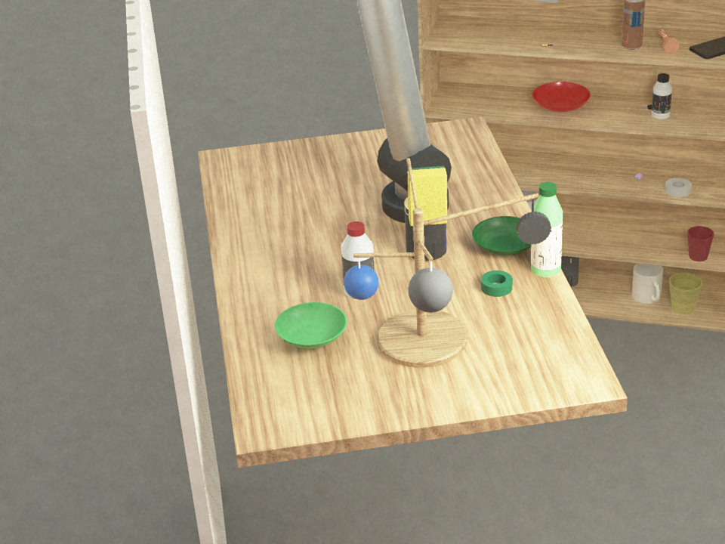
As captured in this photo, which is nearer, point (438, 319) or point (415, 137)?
point (438, 319)

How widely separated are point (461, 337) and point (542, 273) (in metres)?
0.243

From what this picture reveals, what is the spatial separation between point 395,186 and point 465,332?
440 millimetres

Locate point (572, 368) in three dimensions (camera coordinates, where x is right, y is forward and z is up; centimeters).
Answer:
(33.8, 222.6, -15.5)

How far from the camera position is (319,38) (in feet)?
18.358

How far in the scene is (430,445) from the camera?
3.491 meters

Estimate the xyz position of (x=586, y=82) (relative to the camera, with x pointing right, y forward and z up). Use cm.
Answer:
(60.5, 374.2, 51.1)

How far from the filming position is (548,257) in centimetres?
242.4

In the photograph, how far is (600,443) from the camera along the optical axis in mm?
3462

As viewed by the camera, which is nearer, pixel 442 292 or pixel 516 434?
pixel 442 292

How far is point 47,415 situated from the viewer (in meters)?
3.669

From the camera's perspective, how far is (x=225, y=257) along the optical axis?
100.60 inches

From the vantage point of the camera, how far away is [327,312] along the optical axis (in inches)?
92.94

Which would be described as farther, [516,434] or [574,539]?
[516,434]

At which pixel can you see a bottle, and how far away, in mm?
[550, 247], 2413 mm

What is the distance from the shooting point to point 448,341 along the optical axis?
7.484 ft

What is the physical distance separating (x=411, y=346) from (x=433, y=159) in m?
0.442

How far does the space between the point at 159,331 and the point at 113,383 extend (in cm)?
25.3
